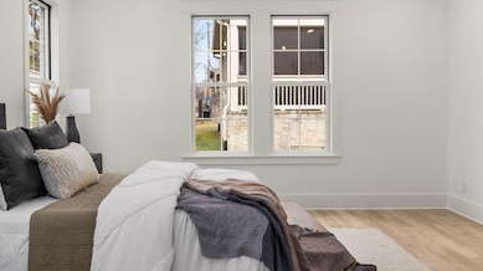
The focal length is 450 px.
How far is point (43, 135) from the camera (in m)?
2.945
